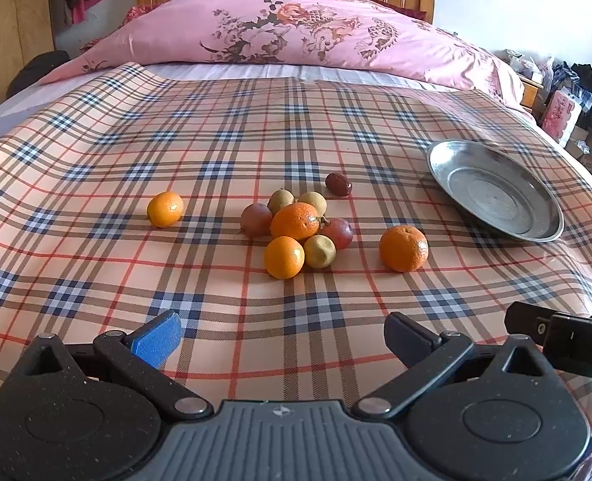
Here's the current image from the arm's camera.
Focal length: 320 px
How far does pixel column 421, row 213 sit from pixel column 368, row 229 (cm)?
My estimate is 7.2 cm.

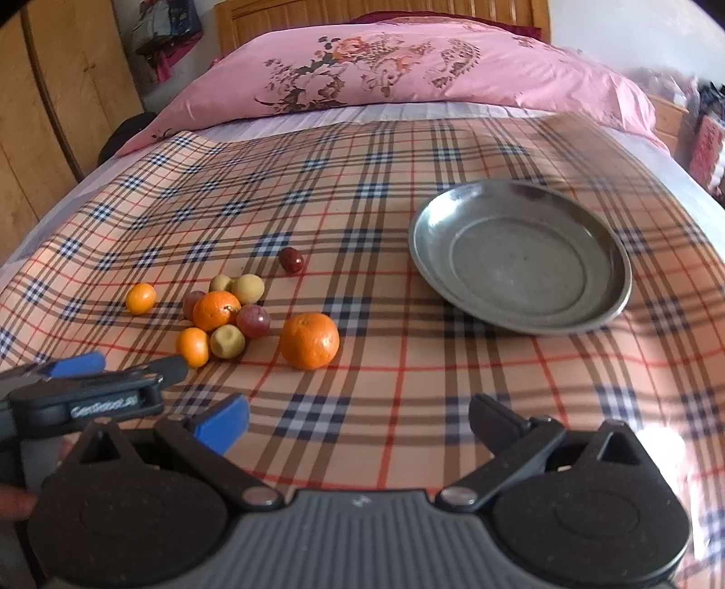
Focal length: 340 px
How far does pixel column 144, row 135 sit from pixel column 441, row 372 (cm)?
My estimate is 119.1 cm.

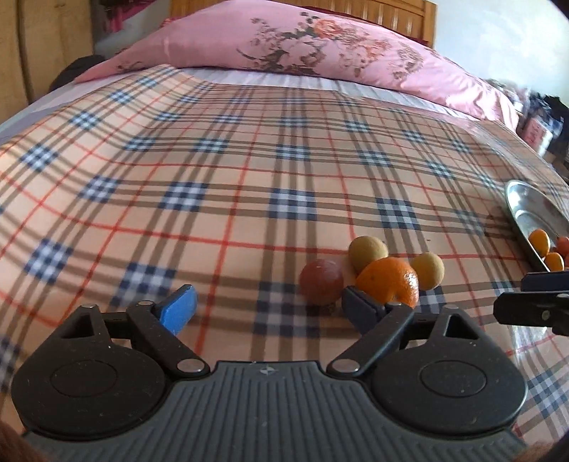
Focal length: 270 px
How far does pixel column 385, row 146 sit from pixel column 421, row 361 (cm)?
My estimate is 32.7 cm.

